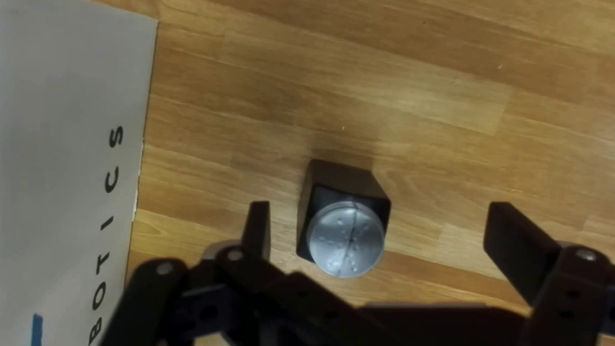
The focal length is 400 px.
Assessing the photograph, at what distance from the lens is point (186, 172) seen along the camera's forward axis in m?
0.220

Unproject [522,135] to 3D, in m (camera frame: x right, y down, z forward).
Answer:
(0.116, -0.020, 0.215)

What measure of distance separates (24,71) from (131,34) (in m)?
0.068

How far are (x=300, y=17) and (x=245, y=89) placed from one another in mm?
46

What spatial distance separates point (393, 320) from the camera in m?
0.091

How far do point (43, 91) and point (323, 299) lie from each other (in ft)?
0.347

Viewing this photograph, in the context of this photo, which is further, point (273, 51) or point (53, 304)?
point (273, 51)

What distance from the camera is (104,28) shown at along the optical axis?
148 millimetres

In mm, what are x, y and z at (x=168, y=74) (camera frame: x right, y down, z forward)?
(-72, -51, 206)

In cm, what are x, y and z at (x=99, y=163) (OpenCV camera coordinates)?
(-8.9, -0.4, 17.0)

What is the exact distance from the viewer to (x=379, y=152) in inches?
8.56

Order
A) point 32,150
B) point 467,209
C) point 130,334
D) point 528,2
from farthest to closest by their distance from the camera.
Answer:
point 467,209, point 528,2, point 32,150, point 130,334

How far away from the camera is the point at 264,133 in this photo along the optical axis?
21.4cm

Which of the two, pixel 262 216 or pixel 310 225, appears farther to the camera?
pixel 310 225

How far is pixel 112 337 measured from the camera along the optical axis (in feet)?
0.277

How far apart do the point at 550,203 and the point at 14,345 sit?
258 mm

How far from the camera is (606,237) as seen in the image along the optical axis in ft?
0.759

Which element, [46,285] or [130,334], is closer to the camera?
[130,334]

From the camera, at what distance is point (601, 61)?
0.204m

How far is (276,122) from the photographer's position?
213 mm

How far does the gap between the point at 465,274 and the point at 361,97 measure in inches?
4.86

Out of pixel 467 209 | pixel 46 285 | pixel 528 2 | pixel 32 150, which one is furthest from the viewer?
pixel 467 209

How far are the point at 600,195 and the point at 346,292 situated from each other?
154mm
